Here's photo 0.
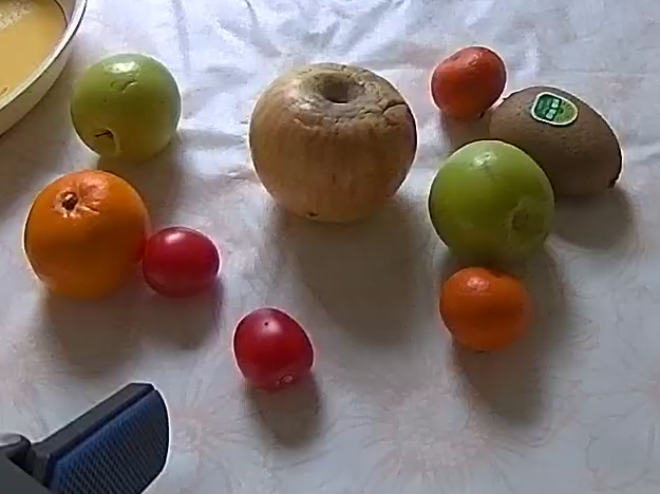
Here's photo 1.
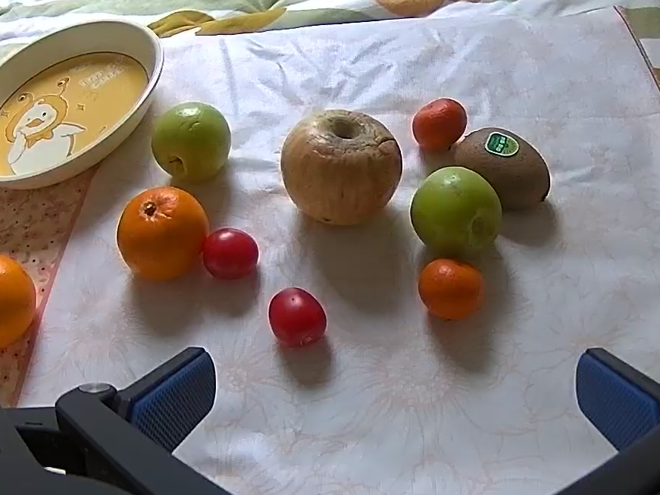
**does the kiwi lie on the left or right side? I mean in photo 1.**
right

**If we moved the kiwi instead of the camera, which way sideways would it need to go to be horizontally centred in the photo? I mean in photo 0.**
left

